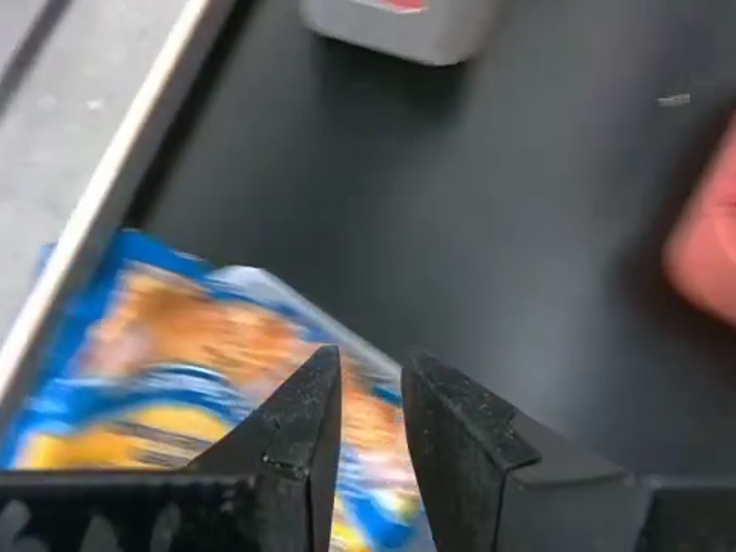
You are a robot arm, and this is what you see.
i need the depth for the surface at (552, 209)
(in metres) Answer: 0.319 m
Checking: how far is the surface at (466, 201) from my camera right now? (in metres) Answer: 0.323 m
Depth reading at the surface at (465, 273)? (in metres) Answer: 0.312 m
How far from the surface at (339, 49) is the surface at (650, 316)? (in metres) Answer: 0.265 m
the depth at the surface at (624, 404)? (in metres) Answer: 0.291 m
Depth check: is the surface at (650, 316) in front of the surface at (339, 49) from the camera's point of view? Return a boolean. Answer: true
